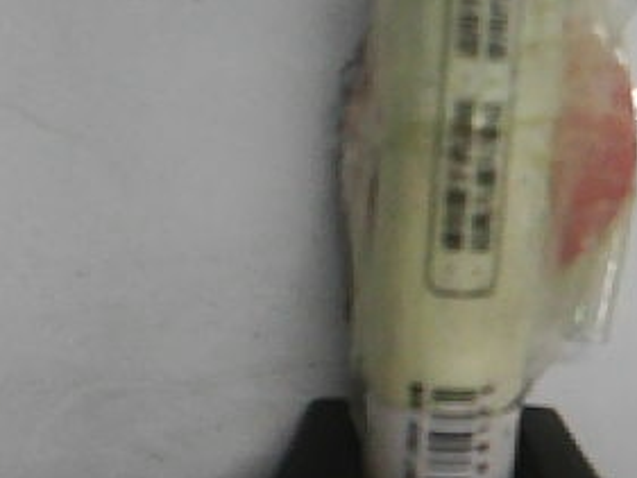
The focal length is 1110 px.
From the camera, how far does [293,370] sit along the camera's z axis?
0.397 ft

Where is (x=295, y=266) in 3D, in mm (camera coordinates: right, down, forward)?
(-2, 3, 119)

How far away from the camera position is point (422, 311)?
0.09m

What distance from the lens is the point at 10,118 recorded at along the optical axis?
117 mm

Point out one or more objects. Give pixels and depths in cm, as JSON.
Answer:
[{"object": "white marker", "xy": [470, 125], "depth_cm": 8.5}]

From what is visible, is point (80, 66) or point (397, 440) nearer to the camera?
point (397, 440)

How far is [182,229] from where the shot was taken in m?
0.12

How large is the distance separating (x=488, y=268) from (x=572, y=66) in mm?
19

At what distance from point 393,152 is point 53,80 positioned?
0.143 feet

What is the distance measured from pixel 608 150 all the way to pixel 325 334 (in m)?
0.04

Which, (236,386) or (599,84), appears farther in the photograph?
(236,386)

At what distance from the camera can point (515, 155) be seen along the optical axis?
86mm

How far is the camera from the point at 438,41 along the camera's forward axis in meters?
0.09

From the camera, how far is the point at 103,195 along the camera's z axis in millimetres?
118

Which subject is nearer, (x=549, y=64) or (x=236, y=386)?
(x=549, y=64)

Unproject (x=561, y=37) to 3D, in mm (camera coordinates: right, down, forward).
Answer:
(20, -16, 89)

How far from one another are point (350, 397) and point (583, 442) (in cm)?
2.6

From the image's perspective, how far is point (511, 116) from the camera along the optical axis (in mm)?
86
